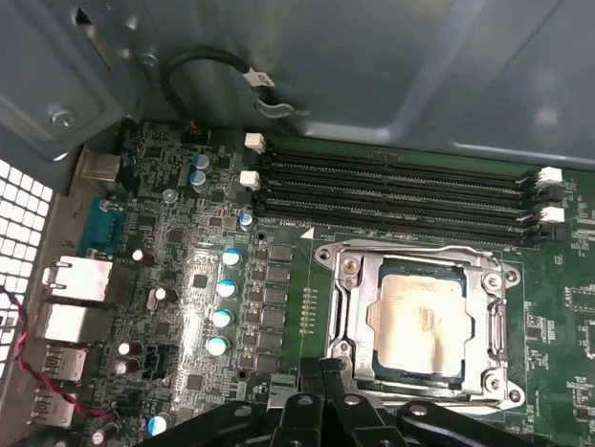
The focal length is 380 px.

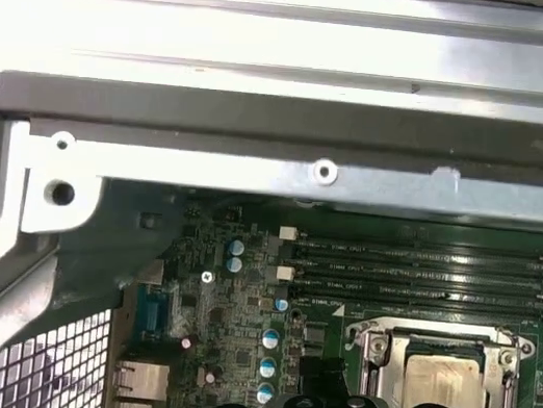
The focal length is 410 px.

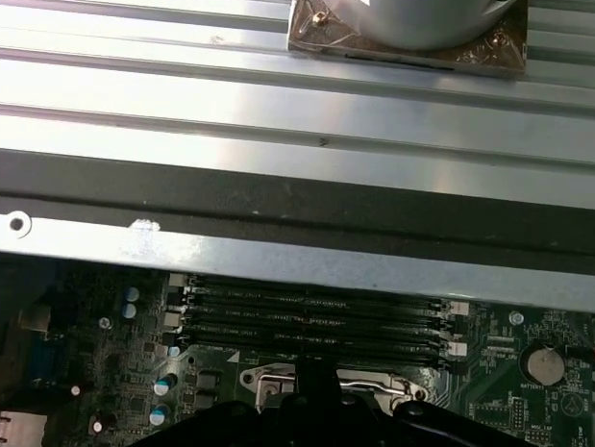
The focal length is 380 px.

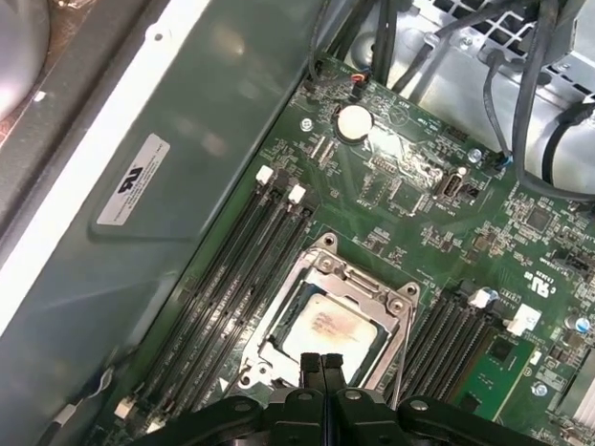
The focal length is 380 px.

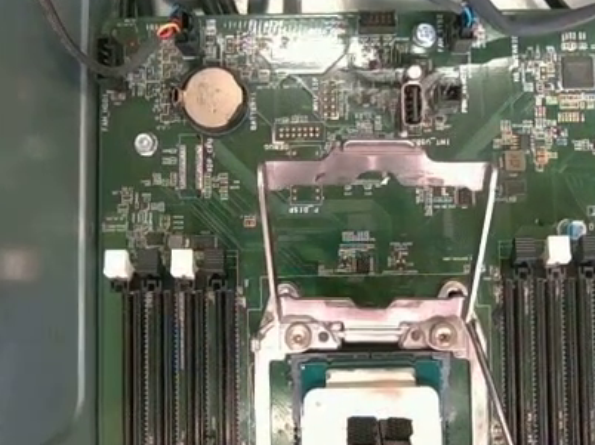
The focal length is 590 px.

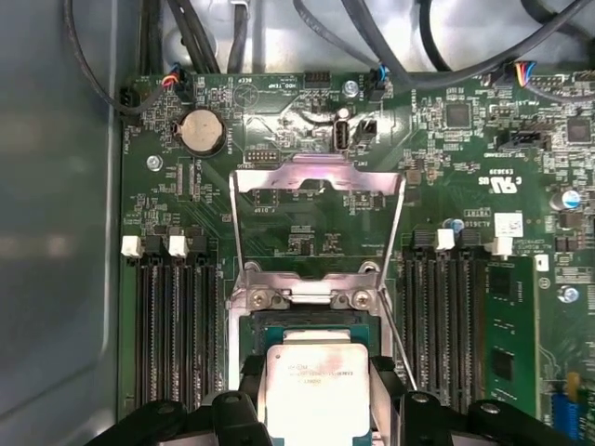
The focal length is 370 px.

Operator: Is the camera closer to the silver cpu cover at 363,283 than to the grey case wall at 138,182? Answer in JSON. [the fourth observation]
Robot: {"value": false}
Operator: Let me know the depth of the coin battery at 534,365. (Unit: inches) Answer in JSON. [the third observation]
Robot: {"value_in": 8.1}
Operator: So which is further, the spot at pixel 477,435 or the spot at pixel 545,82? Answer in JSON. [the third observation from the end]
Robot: {"value": "spot at pixel 545,82"}
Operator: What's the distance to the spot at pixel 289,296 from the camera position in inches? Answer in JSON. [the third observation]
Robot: {"value_in": 8.3}
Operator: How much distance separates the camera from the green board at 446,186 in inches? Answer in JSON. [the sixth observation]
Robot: {"value_in": 6.9}
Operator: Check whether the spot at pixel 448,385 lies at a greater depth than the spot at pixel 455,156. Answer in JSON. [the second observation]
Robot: {"value": true}
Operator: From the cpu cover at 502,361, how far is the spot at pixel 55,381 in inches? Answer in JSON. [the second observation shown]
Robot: {"value_in": 8.2}
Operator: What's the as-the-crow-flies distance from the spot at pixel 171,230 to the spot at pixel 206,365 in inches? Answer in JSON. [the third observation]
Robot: {"value_in": 6.3}
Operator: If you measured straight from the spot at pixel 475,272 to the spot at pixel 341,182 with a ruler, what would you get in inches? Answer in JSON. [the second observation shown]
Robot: {"value_in": 6.9}
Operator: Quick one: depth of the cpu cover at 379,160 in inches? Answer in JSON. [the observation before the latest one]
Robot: {"value_in": 7.4}
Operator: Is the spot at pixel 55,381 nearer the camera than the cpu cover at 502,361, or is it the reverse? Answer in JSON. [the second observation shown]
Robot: {"value": "spot at pixel 55,381"}
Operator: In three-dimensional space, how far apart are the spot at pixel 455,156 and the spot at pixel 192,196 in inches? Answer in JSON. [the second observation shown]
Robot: {"value_in": 5.2}
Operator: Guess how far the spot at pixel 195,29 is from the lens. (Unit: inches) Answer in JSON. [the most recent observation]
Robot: {"value_in": 7.4}
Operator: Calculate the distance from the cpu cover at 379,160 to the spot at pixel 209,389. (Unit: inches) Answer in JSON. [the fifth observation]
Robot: {"value_in": 3.7}
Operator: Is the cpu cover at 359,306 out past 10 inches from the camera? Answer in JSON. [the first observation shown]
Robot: {"value": false}
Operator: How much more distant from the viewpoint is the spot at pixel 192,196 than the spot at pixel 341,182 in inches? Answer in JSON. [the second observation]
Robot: {"value_in": 4.3}
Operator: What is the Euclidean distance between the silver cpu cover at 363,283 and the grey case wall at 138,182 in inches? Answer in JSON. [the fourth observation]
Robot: {"value_in": 5.5}
